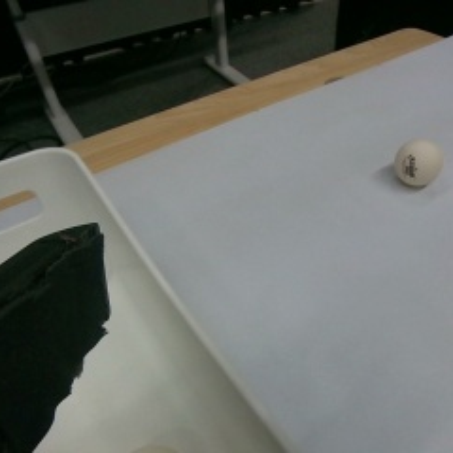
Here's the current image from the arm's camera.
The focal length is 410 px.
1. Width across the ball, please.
4.0 cm
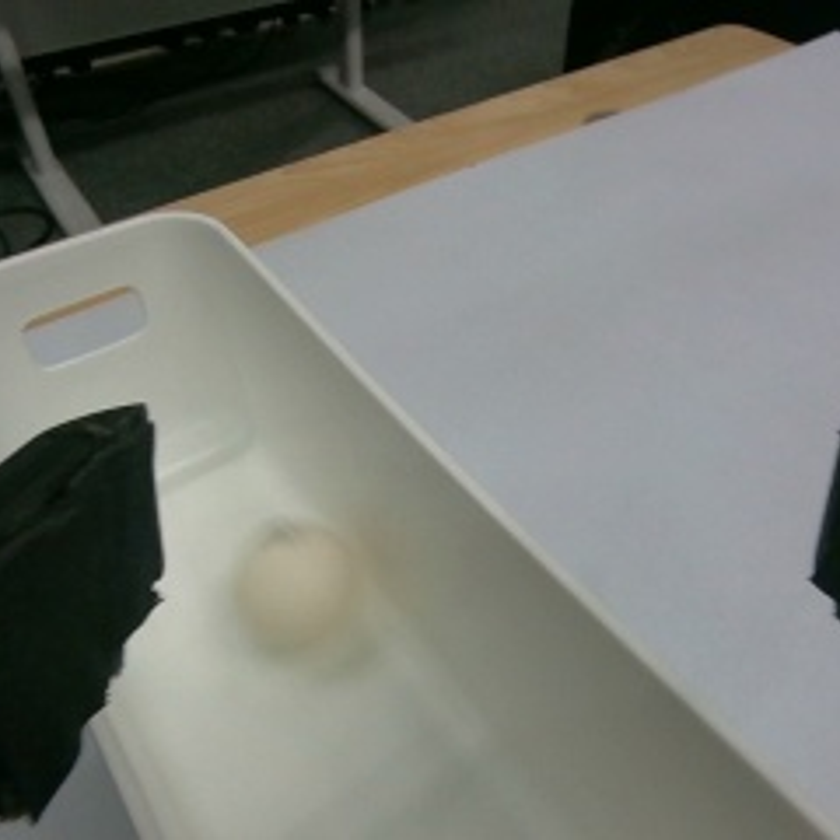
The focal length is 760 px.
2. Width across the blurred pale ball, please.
4.1 cm
